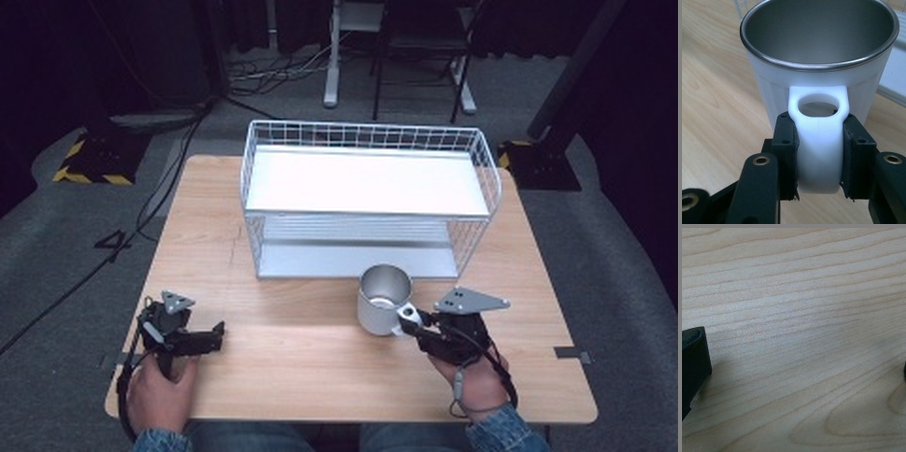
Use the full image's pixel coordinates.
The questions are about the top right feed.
Q1. Tell me: the point at column 719, row 37 or the point at column 689, row 125, which is nearer the camera?
A1. The point at column 689, row 125

Q2. Are the camera and the point at column 834, row 182 separated by more than 6 centimetres? Answer yes or no.
A2. Yes

Q3. Estimate the real-world distance between the point at column 698, row 136 and the point at column 719, row 37. Round it. Don't use digits.
A3. Nineteen centimetres

Q4. distance camera the point at column 698, row 136
Round it. Don't use digits.
A4. Twenty-three centimetres

